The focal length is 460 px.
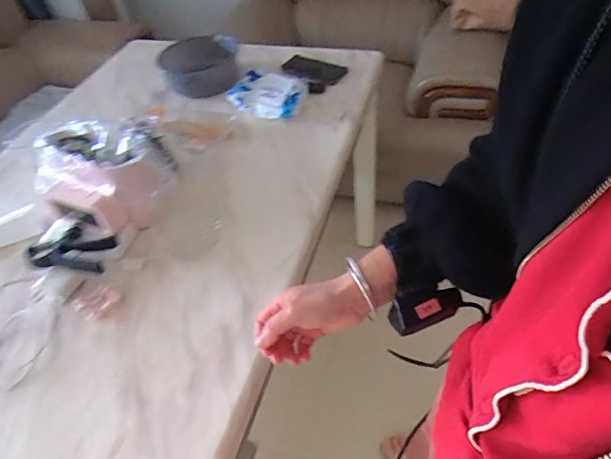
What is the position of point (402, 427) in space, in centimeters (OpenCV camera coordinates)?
(27.8, 56.5, 130.4)

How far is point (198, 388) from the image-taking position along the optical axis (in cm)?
61.6

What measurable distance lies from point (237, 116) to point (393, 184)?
1023mm

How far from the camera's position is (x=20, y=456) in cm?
58.6

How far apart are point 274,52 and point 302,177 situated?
55.3 cm

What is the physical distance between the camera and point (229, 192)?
2.874ft

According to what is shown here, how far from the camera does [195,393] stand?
61.1 cm

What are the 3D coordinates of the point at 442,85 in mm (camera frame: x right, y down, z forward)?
(486, -512, 1617)

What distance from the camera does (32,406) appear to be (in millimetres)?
638

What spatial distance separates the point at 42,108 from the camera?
2176 millimetres

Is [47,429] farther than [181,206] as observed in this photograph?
No

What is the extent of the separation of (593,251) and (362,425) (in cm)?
120.7

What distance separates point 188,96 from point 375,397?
990 mm

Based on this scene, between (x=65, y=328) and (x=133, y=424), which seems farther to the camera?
(x=65, y=328)

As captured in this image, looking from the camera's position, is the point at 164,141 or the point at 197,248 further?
the point at 164,141

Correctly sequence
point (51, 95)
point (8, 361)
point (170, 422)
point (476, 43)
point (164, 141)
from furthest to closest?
point (51, 95) > point (476, 43) > point (164, 141) > point (8, 361) > point (170, 422)

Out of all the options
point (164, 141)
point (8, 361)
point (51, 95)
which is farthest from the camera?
point (51, 95)

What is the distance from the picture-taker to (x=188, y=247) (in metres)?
0.772

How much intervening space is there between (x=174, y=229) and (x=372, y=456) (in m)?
0.902

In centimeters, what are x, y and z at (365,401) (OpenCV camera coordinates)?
(17.4, 50.1, 132.7)

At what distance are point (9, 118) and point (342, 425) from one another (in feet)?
6.136

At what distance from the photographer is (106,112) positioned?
3.956 ft

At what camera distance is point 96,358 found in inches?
26.48
